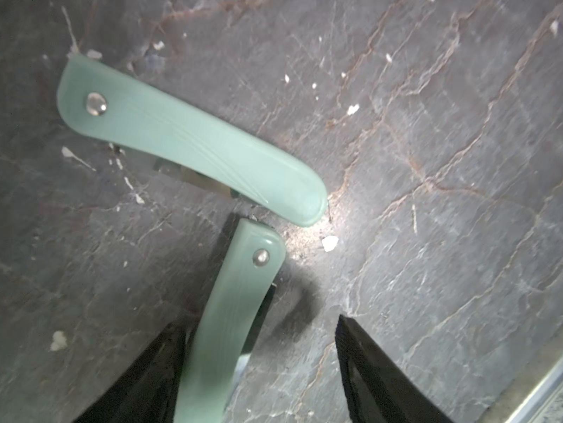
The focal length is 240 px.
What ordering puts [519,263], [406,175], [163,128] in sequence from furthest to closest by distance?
1. [519,263]
2. [406,175]
3. [163,128]

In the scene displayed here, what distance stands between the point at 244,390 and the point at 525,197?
17.5 centimetres

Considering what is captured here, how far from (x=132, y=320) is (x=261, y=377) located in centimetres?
6.1

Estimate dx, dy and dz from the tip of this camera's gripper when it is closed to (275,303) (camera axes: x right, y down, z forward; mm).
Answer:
(6, -9, 9)

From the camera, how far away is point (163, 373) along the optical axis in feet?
0.245

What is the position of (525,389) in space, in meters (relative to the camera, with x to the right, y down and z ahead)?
(0.152, 0.104, 0.167)

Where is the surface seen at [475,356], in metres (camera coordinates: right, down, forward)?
(0.111, 0.078, 0.150)

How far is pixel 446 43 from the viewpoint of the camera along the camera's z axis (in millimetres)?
111

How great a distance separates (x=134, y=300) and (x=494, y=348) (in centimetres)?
19.7

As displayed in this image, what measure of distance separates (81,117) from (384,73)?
0.115 metres

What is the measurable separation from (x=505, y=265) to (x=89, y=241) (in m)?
0.205

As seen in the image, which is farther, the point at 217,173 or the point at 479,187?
the point at 479,187

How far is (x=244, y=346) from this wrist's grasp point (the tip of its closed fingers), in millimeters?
11

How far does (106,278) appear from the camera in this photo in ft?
0.271

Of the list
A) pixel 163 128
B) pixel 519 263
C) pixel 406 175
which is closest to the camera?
pixel 163 128

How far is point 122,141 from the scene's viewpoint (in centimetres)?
7.1

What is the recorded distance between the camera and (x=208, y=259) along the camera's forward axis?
9.3cm

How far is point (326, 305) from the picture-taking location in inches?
4.47

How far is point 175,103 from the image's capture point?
7.4cm

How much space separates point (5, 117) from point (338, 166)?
0.388ft

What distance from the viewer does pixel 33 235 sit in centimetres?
7.4

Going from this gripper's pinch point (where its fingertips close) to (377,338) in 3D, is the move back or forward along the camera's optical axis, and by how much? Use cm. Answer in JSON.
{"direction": "forward", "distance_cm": 2.9}

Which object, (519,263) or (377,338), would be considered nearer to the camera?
(377,338)

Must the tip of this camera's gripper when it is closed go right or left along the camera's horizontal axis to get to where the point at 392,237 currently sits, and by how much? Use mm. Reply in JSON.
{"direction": "right", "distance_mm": 61}

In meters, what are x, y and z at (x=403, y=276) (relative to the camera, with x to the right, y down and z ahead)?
(0.060, 0.030, 0.125)

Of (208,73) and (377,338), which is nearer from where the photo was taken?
(208,73)

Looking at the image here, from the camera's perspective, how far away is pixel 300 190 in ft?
0.295
